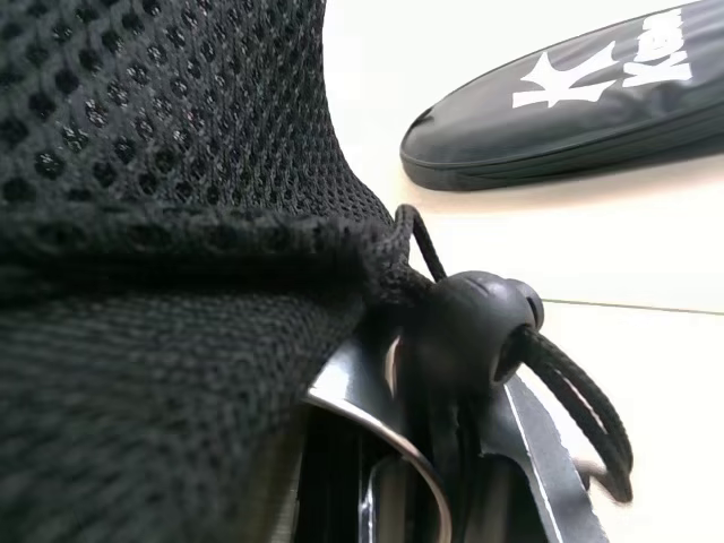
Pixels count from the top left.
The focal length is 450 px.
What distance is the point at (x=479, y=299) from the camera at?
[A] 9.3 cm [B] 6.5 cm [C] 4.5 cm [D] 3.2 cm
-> [B] 6.5 cm
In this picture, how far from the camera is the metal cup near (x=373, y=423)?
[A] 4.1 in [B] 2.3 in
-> [B] 2.3 in
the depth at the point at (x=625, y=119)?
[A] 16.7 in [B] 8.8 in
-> [B] 8.8 in
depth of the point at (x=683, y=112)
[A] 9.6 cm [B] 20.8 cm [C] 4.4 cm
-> [B] 20.8 cm
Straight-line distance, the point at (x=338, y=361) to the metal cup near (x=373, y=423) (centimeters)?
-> 1.0 cm
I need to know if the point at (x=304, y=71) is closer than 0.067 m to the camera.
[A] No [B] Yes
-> [A] No
